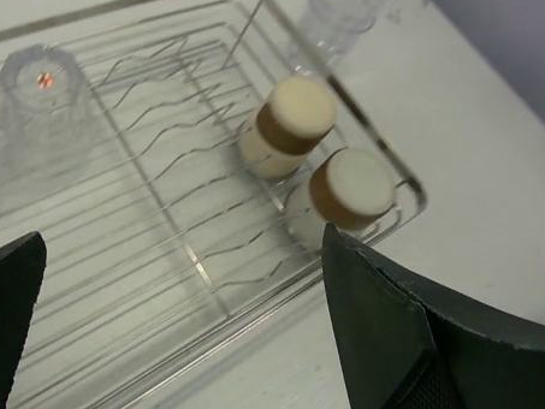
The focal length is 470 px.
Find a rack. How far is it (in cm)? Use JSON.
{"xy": [172, 250], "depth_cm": 45.0}
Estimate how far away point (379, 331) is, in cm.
10.1
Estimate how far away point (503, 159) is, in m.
0.62
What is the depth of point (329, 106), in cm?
43.6
